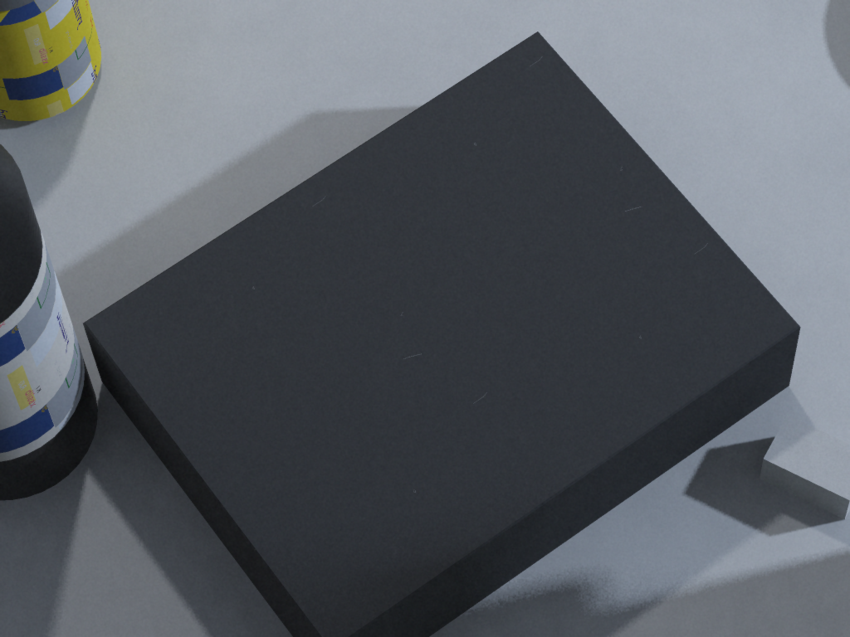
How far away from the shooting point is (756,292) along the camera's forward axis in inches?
45.02

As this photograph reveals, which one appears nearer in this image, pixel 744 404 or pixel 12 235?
pixel 12 235

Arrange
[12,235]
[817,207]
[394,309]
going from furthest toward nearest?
[817,207] > [394,309] > [12,235]

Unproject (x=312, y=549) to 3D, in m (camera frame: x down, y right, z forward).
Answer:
(0.091, -0.044, 1.100)

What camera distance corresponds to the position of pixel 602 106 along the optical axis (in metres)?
1.185

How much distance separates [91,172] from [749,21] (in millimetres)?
305

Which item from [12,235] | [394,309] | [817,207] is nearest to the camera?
[12,235]

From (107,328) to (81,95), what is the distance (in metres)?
0.152

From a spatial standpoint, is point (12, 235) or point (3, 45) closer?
point (12, 235)

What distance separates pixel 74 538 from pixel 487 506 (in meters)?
0.183

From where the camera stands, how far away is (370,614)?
3.567 feet

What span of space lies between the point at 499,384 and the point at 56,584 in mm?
204

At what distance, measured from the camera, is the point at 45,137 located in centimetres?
125.6

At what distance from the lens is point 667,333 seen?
113.7 cm

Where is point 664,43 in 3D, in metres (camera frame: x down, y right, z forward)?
(-0.125, 0.108, 1.266)

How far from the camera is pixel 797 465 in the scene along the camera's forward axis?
3.771 feet

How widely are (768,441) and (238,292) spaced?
0.759 feet

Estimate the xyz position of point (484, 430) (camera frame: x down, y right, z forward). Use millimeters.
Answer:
(45, 24, 1120)

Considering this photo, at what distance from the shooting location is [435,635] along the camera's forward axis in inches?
45.03

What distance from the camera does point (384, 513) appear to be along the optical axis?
110.6 cm

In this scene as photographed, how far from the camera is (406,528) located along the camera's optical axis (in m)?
1.103

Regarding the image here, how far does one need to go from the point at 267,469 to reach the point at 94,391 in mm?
113

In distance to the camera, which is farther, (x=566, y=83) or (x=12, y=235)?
(x=566, y=83)
